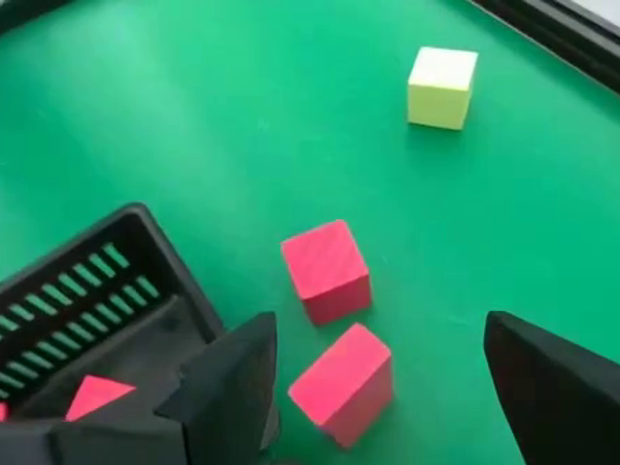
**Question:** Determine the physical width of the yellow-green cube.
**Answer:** 3.2 cm

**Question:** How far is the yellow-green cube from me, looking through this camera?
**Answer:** 22.6 cm

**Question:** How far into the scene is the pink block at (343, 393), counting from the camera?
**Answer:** 12.8 cm

